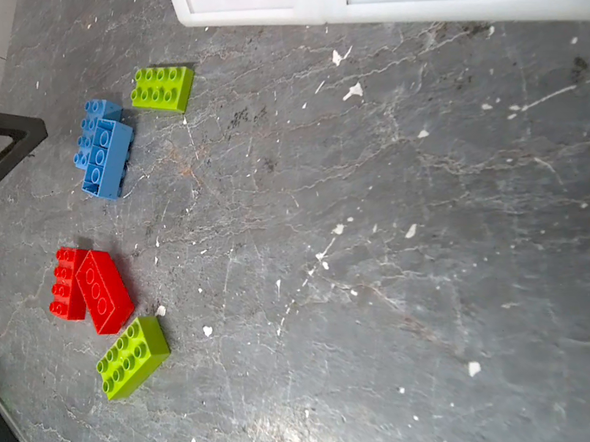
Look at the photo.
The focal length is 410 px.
From the camera, how far is pixel 477,63? Use meters. Reply in plain English.
In this image, the depth of pixel 477,63 is roughly 0.215 m.
Give the depth of pixel 293,223 relative to the camera. Use meters. Reply in plain English.
Pixel 293,223 has a depth from the camera of 0.253 m.
Find the distance between pixel 69,17 and the camera. Use meters. Reply in plain English.
Pixel 69,17 appears at a camera distance of 0.455 m.
Which one is deeper in the image, pixel 294,330 or pixel 511,411? Reply in plain English.
In terms of distance to the camera, between pixel 511,411 and pixel 294,330 the larger belongs to pixel 294,330.
Along the viewing direction, how far away is pixel 14,245? Use meters. Reply in plain English.
Relative to the camera, pixel 14,245 sits at a depth of 0.469 m.
